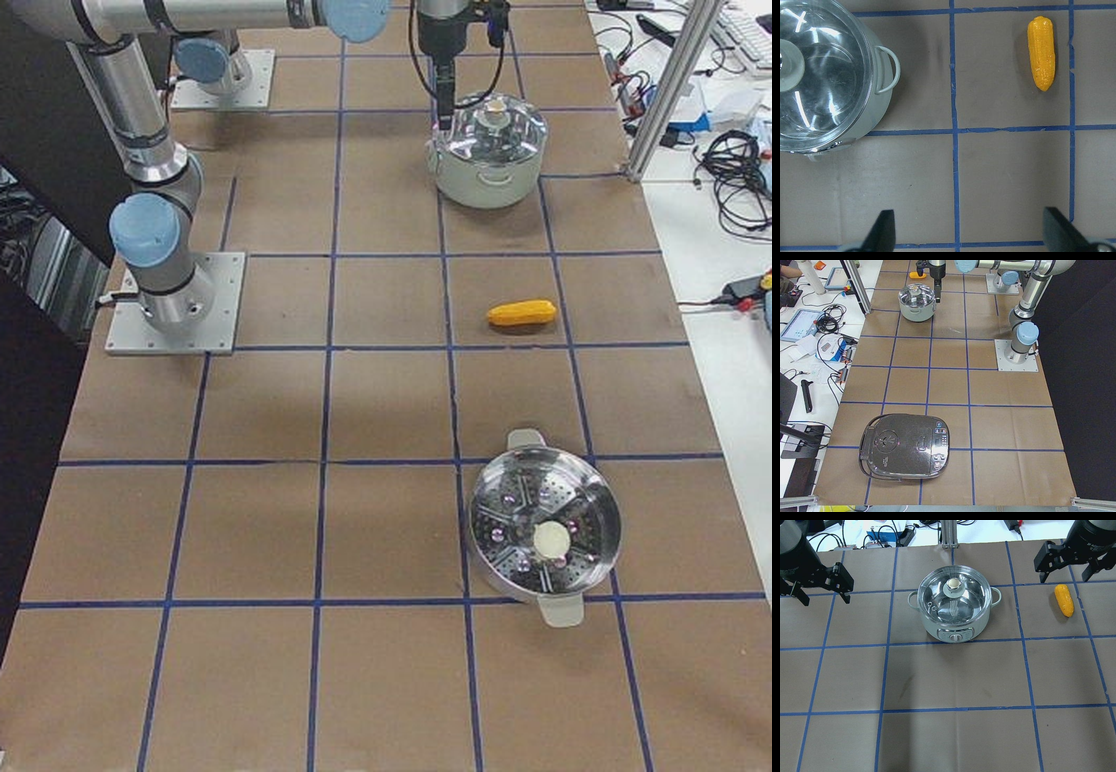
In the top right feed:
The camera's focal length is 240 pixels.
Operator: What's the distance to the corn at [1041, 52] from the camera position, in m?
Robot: The corn at [1041, 52] sits about 0.447 m away.
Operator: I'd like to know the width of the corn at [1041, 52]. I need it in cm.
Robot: Close to 4.6 cm.
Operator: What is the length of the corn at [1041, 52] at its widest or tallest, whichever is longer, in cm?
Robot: Best guess, 13.8 cm.
